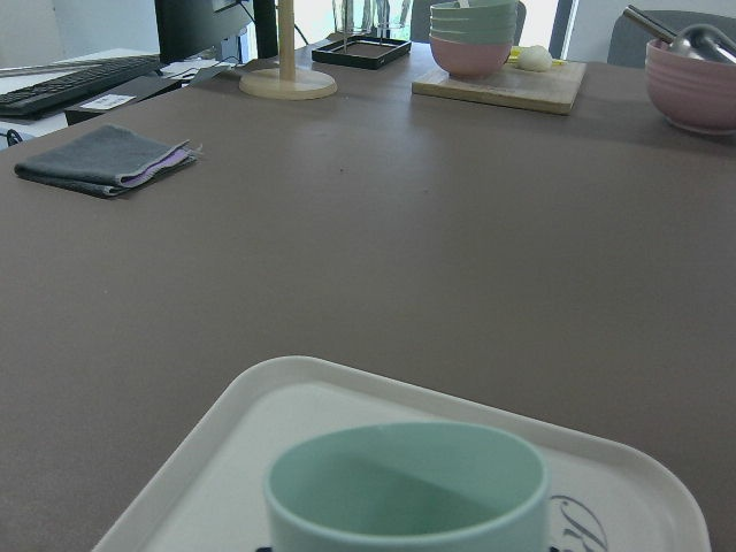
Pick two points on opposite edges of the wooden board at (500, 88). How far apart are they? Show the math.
True size: about 26.1 cm
Opposite edges: (412, 88), (579, 88)
Size in pixels = 579 - 412 = 167 px
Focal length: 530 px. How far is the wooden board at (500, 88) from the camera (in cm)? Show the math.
Distance = focal length * true size / size in pixels = 530 * 26.1 / 167 = 82.8 cm
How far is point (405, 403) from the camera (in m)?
0.278
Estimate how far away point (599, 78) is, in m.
0.975
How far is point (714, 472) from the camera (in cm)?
25.7
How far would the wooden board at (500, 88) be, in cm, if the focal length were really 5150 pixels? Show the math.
Distance = focal length * true size / size in pixels = 5150 * 26.1 / 167 = 804.9 cm
